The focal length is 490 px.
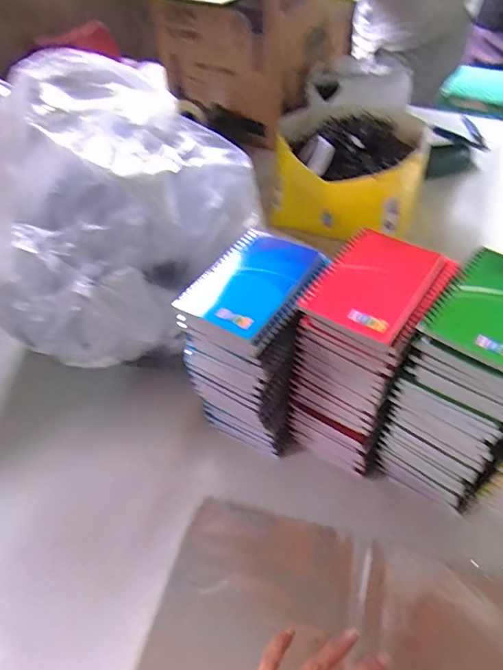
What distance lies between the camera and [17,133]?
1.576 feet

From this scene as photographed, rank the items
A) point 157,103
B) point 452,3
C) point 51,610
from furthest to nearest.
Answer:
point 452,3 > point 157,103 > point 51,610

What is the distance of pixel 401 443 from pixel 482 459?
78 millimetres

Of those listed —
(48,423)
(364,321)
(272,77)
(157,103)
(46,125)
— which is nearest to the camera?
(364,321)

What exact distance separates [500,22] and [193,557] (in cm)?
208.0

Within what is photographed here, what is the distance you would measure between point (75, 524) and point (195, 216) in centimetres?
36.7

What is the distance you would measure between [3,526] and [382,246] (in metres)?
0.471

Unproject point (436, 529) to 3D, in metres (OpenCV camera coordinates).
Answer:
(0.180, 0.189, 0.480)

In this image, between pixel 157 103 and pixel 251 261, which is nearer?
pixel 251 261

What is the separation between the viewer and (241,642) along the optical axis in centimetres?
42.6

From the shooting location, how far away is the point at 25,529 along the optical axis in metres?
0.507

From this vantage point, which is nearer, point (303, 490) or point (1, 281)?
point (1, 281)

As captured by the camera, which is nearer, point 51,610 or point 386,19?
point 51,610

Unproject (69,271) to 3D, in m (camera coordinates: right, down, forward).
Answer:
(-0.187, -0.065, 0.506)

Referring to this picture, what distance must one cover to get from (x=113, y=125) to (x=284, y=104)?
444mm

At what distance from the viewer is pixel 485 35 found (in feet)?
5.900

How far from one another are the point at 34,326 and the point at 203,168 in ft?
0.872

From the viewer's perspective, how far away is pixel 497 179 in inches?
34.60

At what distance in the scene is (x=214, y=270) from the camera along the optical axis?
1.482ft

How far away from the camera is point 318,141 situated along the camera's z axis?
2.369 ft

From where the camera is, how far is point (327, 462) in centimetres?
53.0

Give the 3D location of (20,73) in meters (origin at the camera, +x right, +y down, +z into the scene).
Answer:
(-0.219, -0.248, 0.467)

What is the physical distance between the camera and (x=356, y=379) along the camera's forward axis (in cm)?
43.5
